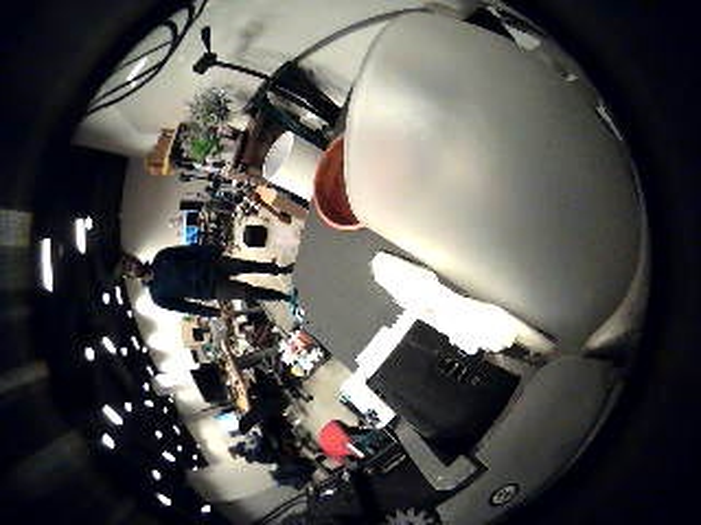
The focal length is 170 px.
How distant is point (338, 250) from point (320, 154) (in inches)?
26.99

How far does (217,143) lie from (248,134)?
0.200 metres

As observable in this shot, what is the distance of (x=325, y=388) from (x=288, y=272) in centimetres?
160.2

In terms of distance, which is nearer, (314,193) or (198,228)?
(314,193)

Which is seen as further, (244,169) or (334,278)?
(244,169)

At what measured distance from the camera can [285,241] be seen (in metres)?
2.290

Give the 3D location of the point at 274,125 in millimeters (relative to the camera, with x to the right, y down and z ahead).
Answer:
(-462, -794, 787)

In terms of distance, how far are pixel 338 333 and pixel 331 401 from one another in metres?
2.213

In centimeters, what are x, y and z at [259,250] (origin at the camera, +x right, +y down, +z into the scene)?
(-170.0, -14.1, 286.2)

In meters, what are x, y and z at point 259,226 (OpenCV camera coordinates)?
(-1.563, -0.537, 2.607)

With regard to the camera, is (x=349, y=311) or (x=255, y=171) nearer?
(x=349, y=311)

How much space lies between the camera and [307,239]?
0.470 metres

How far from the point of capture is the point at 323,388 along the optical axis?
187.8 centimetres

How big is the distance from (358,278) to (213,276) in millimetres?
1390

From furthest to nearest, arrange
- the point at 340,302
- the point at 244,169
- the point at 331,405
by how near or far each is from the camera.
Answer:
1. the point at 331,405
2. the point at 244,169
3. the point at 340,302

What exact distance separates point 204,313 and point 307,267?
1.425 m

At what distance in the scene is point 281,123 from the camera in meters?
0.776

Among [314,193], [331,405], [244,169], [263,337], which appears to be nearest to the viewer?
[314,193]

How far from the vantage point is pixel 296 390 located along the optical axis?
2.188m

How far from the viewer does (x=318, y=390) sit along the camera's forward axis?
1.933 m

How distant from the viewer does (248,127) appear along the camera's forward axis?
27.59 inches

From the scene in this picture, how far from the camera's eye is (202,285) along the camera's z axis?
1043 millimetres

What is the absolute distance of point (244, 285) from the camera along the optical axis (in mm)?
1327
